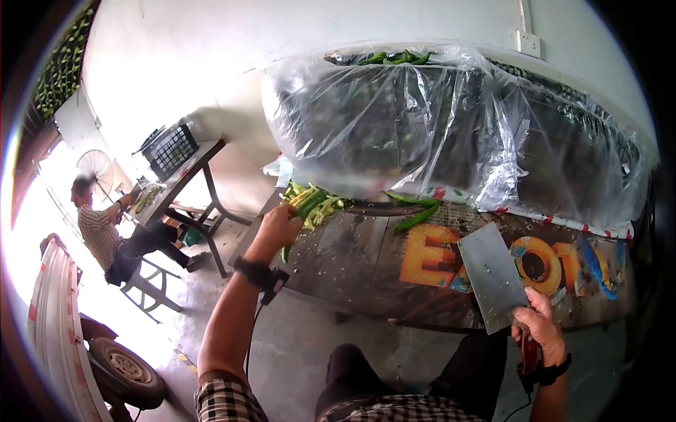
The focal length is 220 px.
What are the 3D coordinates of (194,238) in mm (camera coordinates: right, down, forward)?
(-1232, 183, 1565)

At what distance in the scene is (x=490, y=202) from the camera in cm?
35.3

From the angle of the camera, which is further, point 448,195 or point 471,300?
point 448,195

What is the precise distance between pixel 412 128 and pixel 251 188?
1.351 metres

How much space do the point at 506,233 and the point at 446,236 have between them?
14.8 cm

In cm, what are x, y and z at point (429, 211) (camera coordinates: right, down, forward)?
(19.9, -1.3, 43.5)

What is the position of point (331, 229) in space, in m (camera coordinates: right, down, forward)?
(-0.012, 0.024, 0.469)

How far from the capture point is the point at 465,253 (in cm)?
32.5

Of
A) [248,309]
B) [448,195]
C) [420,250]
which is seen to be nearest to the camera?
[248,309]

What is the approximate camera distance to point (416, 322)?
307 mm

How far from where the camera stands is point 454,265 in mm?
350

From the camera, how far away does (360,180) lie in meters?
0.529

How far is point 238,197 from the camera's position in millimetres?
1564

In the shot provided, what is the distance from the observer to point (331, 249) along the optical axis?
1.434ft

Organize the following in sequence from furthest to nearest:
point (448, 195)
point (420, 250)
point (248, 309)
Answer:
point (448, 195) > point (420, 250) > point (248, 309)

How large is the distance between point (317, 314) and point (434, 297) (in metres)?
0.897

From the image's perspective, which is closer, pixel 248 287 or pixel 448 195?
pixel 248 287

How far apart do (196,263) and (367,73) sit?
1.792 metres

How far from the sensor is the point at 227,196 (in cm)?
159.8

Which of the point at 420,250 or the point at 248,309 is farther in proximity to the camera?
the point at 420,250

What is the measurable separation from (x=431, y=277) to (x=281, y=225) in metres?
0.272

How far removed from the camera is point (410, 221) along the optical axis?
0.434 metres

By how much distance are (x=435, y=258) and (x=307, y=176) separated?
0.356m
